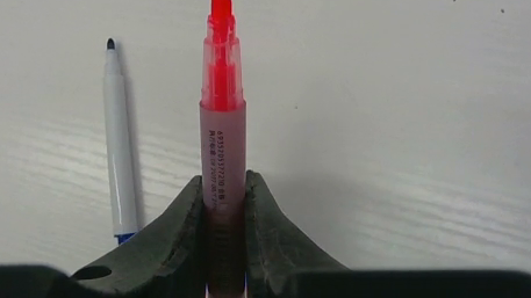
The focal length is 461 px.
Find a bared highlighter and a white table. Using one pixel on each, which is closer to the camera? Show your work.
Bared highlighter: at (221, 135), depth ≈ 10.9 cm
White table: at (427, 75), depth ≈ 17.6 cm
Depths: 10.9 < 17.6
Closer: bared highlighter
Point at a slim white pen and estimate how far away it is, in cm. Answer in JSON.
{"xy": [119, 150], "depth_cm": 19.3}
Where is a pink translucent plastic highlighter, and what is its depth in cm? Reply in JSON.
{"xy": [221, 92], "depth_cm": 10.6}
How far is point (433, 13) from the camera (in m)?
0.179
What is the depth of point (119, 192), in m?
0.191
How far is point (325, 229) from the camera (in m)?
0.177
